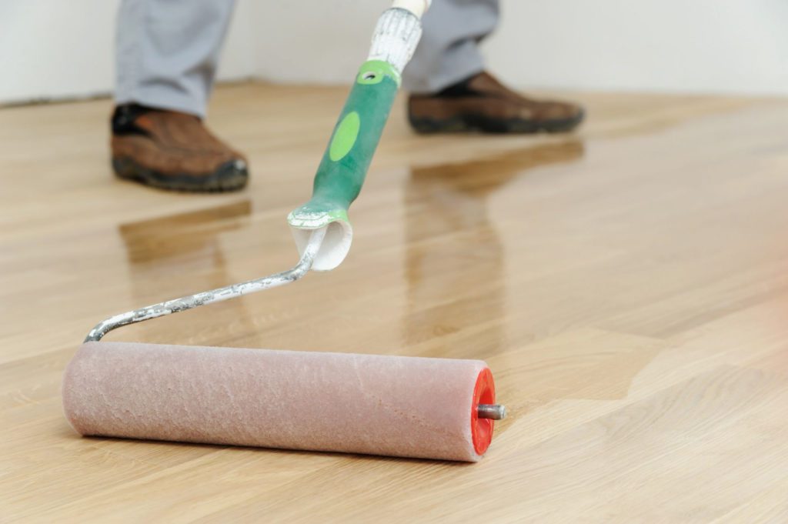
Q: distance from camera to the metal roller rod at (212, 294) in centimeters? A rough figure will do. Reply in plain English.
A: Maybe 105 centimetres.
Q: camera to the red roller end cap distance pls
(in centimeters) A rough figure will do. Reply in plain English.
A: Around 99 centimetres.
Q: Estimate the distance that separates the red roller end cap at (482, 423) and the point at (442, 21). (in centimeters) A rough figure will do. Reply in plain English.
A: Looks like 145 centimetres.
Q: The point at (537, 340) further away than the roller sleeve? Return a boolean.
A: true
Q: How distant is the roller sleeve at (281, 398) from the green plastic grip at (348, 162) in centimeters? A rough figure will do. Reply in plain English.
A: Around 20 centimetres, point to point.
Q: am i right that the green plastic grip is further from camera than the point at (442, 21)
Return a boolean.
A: false
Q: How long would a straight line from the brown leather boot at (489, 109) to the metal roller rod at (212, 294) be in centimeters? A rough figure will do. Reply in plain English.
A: It comes to 133 centimetres.
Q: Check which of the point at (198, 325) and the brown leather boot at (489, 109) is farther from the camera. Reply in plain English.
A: My answer is the brown leather boot at (489, 109).
